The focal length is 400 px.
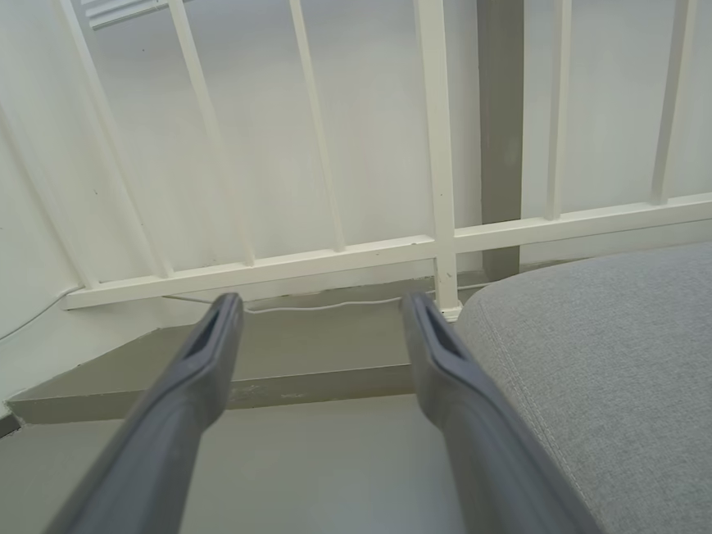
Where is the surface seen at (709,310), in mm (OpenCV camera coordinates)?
(275, 34, 334)

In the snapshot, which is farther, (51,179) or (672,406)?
(51,179)

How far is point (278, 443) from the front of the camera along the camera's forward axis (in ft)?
2.310

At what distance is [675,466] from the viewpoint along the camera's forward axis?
23.8 centimetres

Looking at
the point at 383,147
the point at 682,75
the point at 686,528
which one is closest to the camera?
the point at 686,528

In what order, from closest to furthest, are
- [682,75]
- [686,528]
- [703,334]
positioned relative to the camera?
[686,528] < [703,334] < [682,75]

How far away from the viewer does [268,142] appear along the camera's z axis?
929 millimetres

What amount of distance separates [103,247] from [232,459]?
0.570 m

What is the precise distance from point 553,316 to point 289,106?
73.3cm

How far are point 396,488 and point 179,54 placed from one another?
0.955 meters

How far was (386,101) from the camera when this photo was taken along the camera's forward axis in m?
0.902

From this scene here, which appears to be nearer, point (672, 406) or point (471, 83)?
point (672, 406)

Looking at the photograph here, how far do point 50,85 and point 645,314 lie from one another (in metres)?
1.023

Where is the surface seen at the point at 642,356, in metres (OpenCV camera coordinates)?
(0.210, 0.066, 0.313)

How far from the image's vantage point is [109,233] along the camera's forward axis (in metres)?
0.872

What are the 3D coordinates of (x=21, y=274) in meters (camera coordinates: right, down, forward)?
(-0.711, 0.016, 0.758)

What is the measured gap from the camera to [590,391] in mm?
303

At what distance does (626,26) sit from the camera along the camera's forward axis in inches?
30.46

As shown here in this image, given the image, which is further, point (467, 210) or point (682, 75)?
point (467, 210)

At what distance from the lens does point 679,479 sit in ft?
0.757

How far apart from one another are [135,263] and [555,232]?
92.4cm

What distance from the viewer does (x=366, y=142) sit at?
36.97 inches

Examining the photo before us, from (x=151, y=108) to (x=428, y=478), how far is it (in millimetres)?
950
